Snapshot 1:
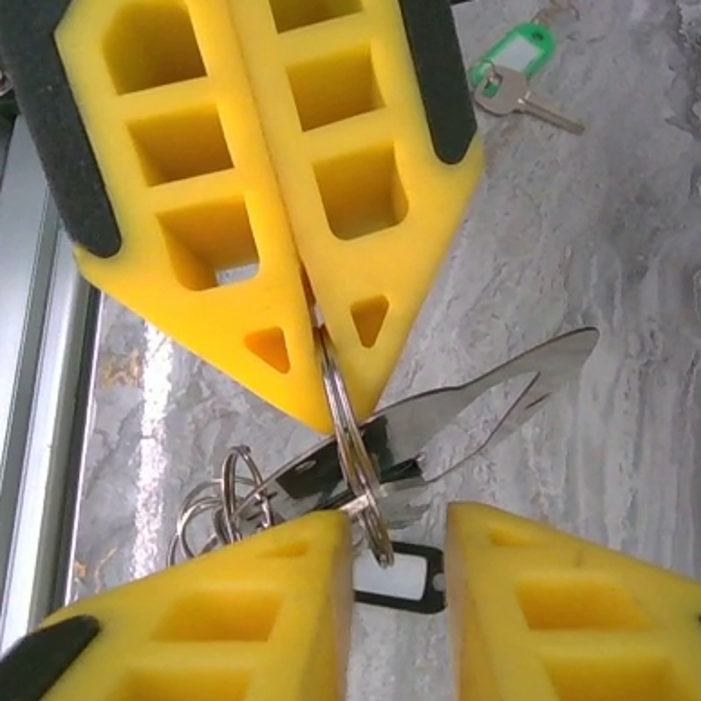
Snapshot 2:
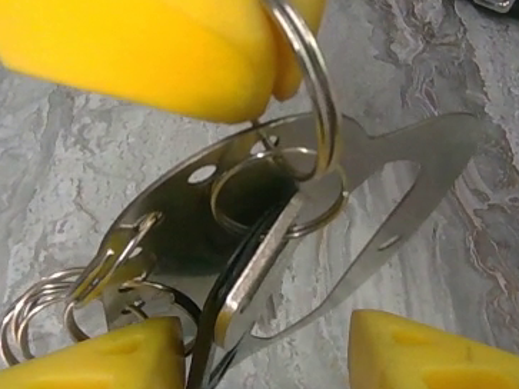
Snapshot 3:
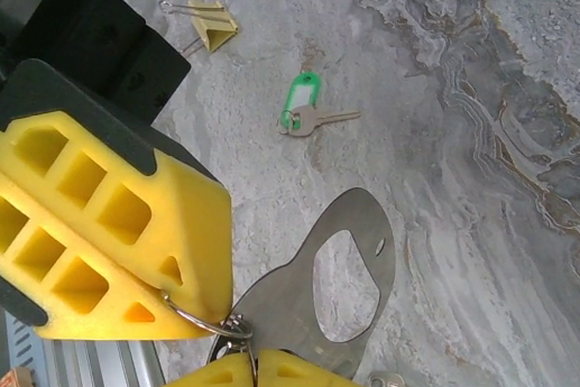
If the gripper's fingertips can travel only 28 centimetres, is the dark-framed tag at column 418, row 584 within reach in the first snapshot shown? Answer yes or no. yes
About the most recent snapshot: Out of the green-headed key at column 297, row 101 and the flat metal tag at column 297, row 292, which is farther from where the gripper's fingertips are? green-headed key
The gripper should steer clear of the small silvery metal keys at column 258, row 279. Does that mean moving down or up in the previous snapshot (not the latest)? down
